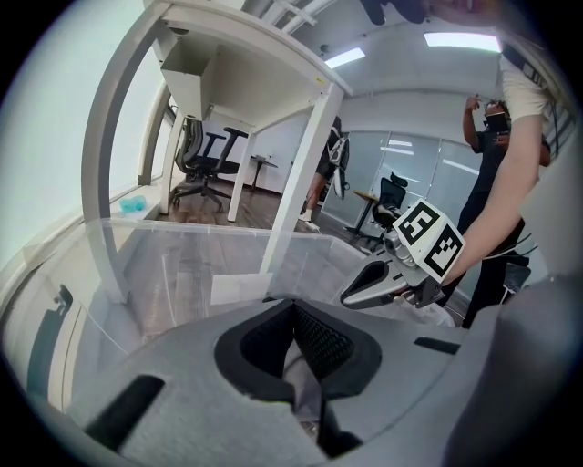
I need to know: is the spot at pixel (253, 181) over 300 inches from the camera?
Answer: No.
Find the depth of the spot at pixel (234, 251).
Answer: The depth is 11.1 inches.
Which is farther out, the spot at pixel (293, 222) or the spot at pixel (401, 220)?
Answer: I think the spot at pixel (293, 222).
Which has more distance from the camera: the spot at pixel (281, 220) or the spot at pixel (252, 181)?
Answer: The farther one is the spot at pixel (252, 181).
what is distance of the spot at pixel (414, 295) to the camera
Answer: It's about 5.9 inches away.
Quick check: how far is the spot at pixel (234, 251) from the spot at pixel (252, 181)?
Answer: approx 133.5 inches
